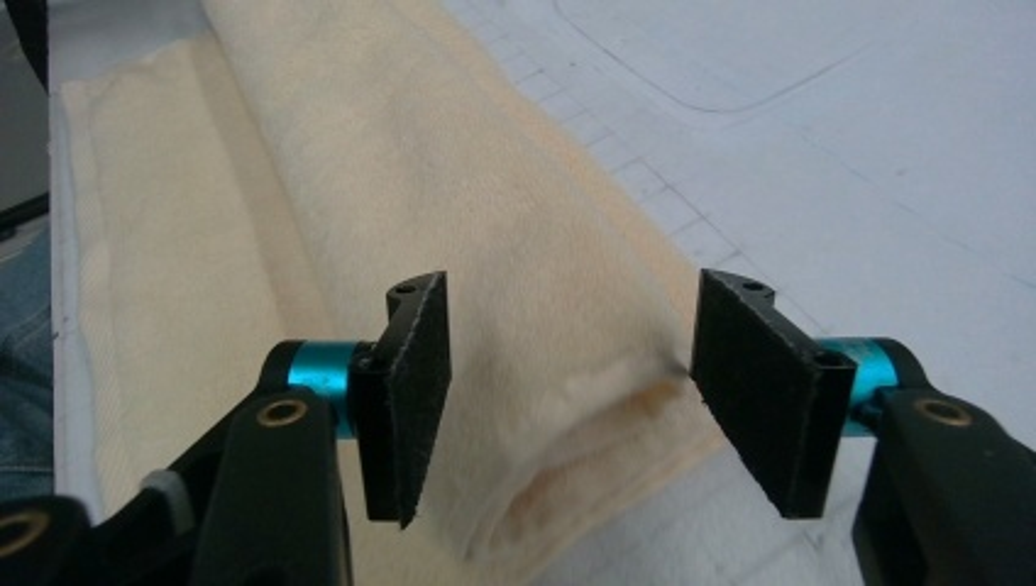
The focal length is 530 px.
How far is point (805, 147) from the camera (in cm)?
20.9
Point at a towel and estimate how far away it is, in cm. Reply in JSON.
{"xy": [318, 157], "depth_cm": 19.8}
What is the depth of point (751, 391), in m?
0.083
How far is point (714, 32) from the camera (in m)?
0.256
